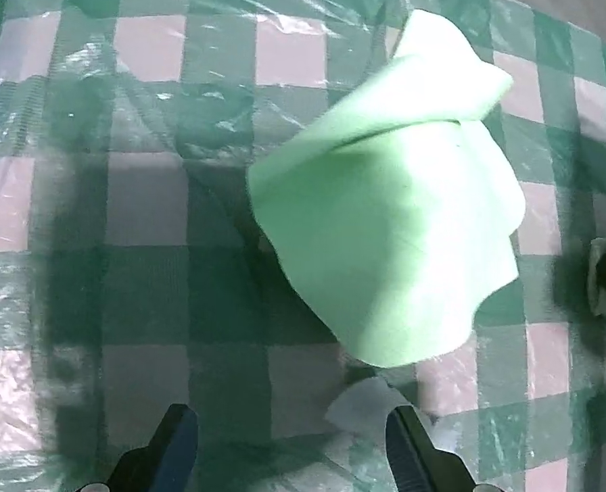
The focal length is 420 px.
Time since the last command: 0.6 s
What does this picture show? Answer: A wrist camera view looks down at a checked table covering under clear plastic, with a crumpled piece of cloth on it and two dark gripper fingers at the bottom edge.
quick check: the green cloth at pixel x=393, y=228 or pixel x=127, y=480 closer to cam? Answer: Pixel x=127, y=480
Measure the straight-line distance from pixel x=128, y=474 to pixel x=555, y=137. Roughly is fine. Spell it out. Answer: Twenty-three centimetres
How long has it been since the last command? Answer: 0.6 seconds
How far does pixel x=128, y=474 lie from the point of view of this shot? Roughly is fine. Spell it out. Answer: Seven centimetres
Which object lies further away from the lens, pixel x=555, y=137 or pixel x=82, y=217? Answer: Pixel x=555, y=137
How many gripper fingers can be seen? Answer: Two gripper fingers can be seen.
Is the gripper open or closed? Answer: The gripper is open.
